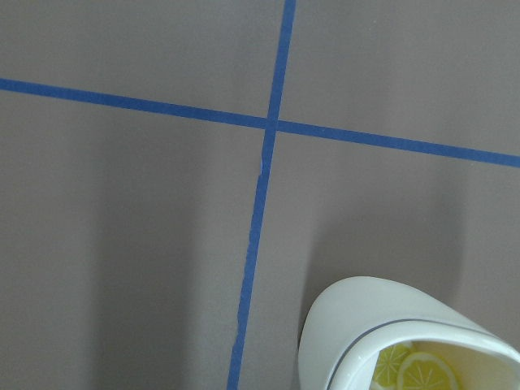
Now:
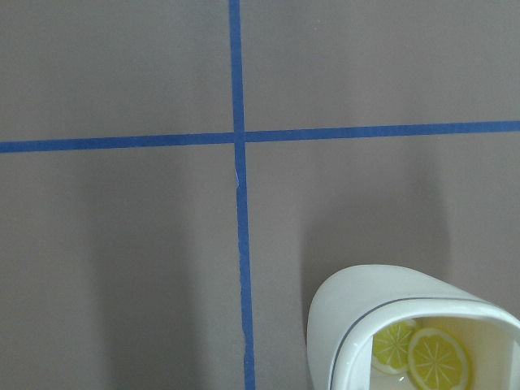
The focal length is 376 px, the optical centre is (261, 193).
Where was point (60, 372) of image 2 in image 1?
[47, 325]
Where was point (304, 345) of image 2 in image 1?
[295, 346]
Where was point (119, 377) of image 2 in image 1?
[105, 342]
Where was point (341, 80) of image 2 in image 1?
[386, 86]
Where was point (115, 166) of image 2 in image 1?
[141, 130]
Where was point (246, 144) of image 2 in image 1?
[277, 132]
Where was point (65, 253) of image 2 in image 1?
[74, 208]
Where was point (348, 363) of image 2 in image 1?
[349, 374]
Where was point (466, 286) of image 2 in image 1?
[469, 318]
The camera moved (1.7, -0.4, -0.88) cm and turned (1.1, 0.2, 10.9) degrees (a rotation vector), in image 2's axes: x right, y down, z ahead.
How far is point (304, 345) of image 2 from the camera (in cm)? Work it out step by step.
Same point in image 1: (295, 346)
Lens distortion: small
Corrected for the turn = (295, 346) rotated by (-1.1, -0.2, -10.9) degrees = (323, 345)
Parallax in x = 323 - 304 = 19 px
Pixels from centre = 323 - 261 = 62 px
Depth = (focal length * move right - pixels from centre * move ahead) / parallax = (376 * 1.7 - 62 * (-0.88)) / 19 = (639.2 - (-54.56)) / 19 = 693.76 / 19 = 36.5 cm
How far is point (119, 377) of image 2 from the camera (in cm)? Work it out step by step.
Same point in image 1: (105, 342)
Lens distortion: small
Corrected for the turn = (105, 342) rotated by (-1.1, -0.2, -10.9) degrees = (134, 378)
Parallax in x = 134 - 119 = 15 px
Pixels from centre = 134 - 261 = -127 px
Depth = (focal length * move right - pixels from centre * move ahead) / parallax = (376 * 1.7 - (-127) * (-0.88)) / 15 = (639.2 - 111.76) / 15 = 527.44 / 15 = 35.2 cm
